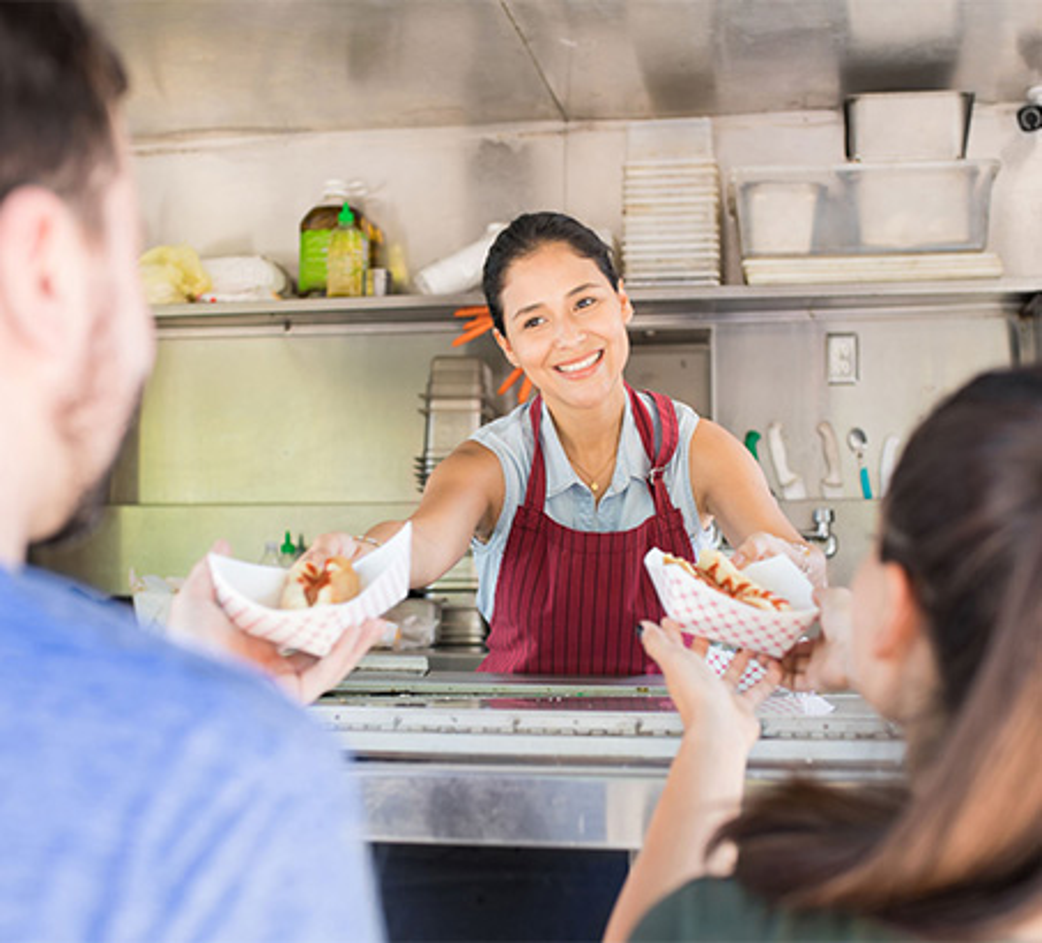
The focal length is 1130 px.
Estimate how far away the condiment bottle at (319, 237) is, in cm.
386.7
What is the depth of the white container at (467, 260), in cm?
366.4
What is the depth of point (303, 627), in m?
1.351
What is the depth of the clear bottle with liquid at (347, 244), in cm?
377.3
